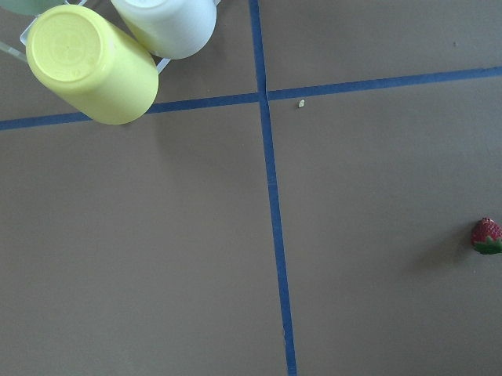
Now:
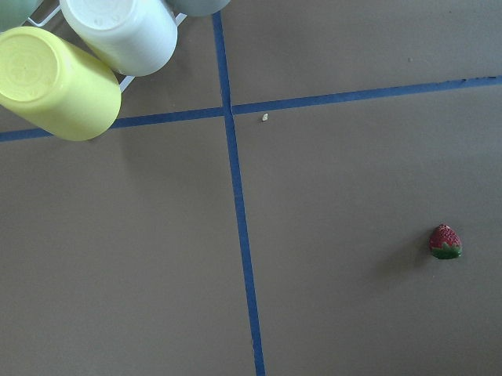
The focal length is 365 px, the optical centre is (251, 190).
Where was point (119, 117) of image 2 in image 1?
[155, 101]
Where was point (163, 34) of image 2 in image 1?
[203, 14]
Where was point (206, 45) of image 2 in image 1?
[242, 29]
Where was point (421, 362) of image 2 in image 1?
[459, 360]
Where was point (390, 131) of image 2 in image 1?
[432, 120]
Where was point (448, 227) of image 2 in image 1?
[492, 221]
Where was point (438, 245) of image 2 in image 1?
[481, 239]
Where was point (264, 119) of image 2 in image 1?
[301, 105]
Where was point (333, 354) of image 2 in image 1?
[366, 348]
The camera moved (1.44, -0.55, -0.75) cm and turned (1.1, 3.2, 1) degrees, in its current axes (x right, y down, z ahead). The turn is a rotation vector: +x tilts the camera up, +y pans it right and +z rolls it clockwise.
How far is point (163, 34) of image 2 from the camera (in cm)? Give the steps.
Same point in image 1: (203, 14)
Lens distortion: small
With the camera's turn undone = (203, 14) rotated by (-1.1, -3.2, -1) degrees = (180, 22)
Disparity in x = 180 - 163 = 17 px
Pixels from centre = 180 - 251 = -71 px
Depth = (focal length * move right - pixels from centre * move ahead) / disparity = (365 * 1.44 - (-71) * (-0.75)) / 17 = (525.6 - 53.25) / 17 = 472.35 / 17 = 27.8 cm
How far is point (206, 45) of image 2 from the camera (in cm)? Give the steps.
Same point in image 1: (242, 29)
Lens distortion: small
With the camera's turn undone = (242, 29) rotated by (-1.1, -3.2, -1) degrees = (219, 37)
Disparity in x = 219 - 206 = 13 px
Pixels from centre = 219 - 251 = -32 px
Depth = (focal length * move right - pixels from centre * move ahead) / disparity = (365 * 1.44 - (-32) * (-0.75)) / 13 = (525.6 - 24) / 13 = 501.6 / 13 = 38.6 cm
